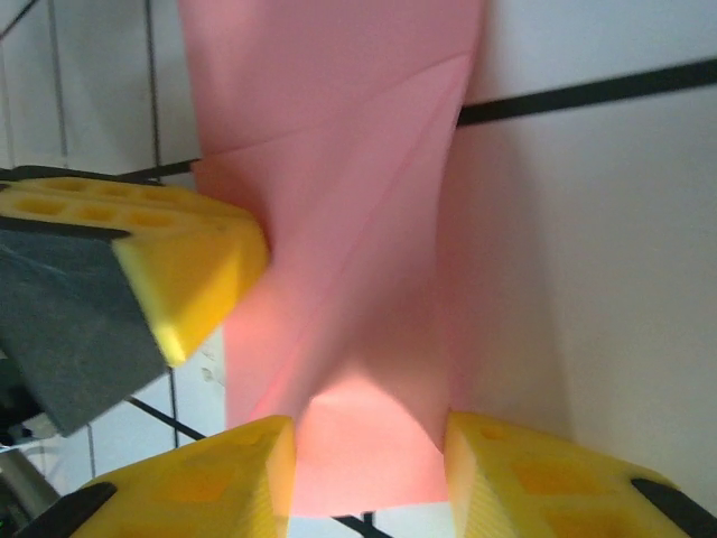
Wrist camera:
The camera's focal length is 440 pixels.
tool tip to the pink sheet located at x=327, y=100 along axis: 4.9 cm
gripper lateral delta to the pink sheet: left: 1.0 cm
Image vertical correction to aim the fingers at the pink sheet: up
